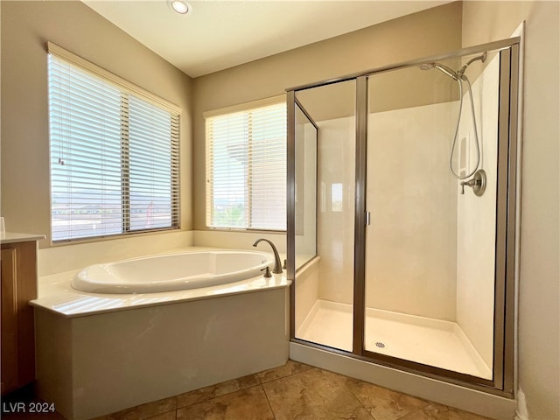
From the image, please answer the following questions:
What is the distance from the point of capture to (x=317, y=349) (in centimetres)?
153

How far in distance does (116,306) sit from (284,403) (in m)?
1.00

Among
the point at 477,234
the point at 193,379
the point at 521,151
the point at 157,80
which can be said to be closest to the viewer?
the point at 521,151

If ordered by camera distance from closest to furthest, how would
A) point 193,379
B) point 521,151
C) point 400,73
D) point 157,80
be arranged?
point 521,151, point 193,379, point 400,73, point 157,80

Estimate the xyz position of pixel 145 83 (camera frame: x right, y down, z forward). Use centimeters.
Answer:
(-131, -124, 227)

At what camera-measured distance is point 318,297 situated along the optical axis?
225cm

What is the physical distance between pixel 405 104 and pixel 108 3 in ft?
8.15

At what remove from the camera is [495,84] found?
1.26 meters

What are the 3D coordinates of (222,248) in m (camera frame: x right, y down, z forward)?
(-0.66, 0.44, 2.68)

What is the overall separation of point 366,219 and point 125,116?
7.42ft

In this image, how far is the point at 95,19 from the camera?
1845mm

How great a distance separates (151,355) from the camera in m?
1.21

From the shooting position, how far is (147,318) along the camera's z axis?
1.20 meters

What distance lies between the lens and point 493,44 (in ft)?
3.71

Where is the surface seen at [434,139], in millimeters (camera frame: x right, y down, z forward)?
(1266, -577, 1899)

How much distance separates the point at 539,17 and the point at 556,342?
52.7 inches

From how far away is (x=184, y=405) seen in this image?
121 centimetres

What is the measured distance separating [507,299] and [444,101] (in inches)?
58.8

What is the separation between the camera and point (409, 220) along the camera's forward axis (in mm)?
2027

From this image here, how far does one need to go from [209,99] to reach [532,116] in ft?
9.03

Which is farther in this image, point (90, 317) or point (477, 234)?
point (477, 234)

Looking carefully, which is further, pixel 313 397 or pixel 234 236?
pixel 234 236

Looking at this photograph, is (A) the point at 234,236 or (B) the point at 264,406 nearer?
(B) the point at 264,406
